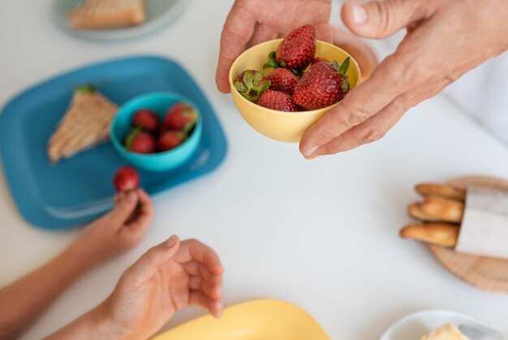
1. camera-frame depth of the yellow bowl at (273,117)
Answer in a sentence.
The camera is separated from the yellow bowl at (273,117) by 24.9 in.
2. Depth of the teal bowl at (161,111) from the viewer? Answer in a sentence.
The teal bowl at (161,111) has a depth from the camera of 38.1 in.
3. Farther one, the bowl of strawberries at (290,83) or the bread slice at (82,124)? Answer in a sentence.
Of the two, the bowl of strawberries at (290,83) and the bread slice at (82,124), the farther is the bread slice.
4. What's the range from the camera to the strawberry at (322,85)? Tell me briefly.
The scene depth at the strawberry at (322,85) is 24.9 in.
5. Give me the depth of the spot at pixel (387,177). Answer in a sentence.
In camera coordinates, the spot at pixel (387,177) has a depth of 34.8 in.
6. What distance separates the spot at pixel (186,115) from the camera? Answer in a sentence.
In this image, the depth of the spot at pixel (186,115) is roughly 35.9 in.
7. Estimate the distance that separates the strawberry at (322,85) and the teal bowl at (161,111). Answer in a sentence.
The distance separating the strawberry at (322,85) and the teal bowl at (161,111) is roughly 14.9 in.
